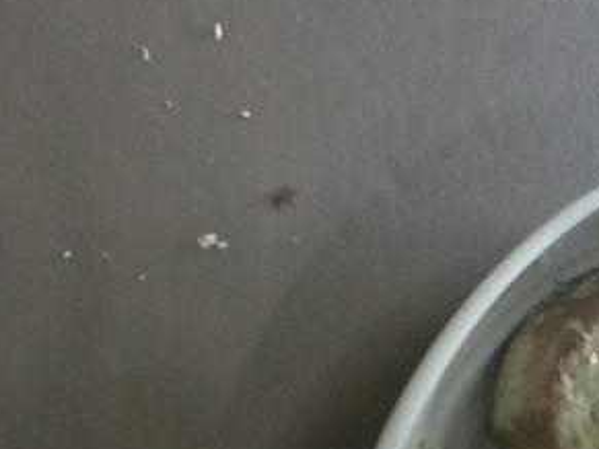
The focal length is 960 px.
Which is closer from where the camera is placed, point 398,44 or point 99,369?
point 99,369

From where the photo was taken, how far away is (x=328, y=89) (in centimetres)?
17.7

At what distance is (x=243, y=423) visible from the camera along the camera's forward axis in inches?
6.62

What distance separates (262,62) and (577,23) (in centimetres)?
7.0

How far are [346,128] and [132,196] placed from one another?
0.139ft

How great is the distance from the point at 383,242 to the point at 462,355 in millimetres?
26

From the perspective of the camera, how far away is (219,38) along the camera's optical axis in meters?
0.17

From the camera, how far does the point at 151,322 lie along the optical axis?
0.536 feet

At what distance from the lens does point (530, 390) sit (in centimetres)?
16.1

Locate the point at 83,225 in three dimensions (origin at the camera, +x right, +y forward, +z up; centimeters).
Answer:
(-3.6, 16.0, 0.0)

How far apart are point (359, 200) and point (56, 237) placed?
0.06 meters

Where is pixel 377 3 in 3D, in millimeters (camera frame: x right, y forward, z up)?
(15, 182, 42)

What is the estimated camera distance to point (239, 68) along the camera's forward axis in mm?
171

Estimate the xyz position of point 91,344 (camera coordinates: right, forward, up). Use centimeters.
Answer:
(-3.5, 15.9, -2.0)

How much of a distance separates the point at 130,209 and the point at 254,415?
0.138 feet

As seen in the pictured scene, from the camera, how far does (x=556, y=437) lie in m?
0.16

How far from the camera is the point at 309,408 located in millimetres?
173

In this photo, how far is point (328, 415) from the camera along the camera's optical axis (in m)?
0.17

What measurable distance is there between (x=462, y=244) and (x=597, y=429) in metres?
0.04

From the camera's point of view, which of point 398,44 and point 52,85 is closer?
point 52,85
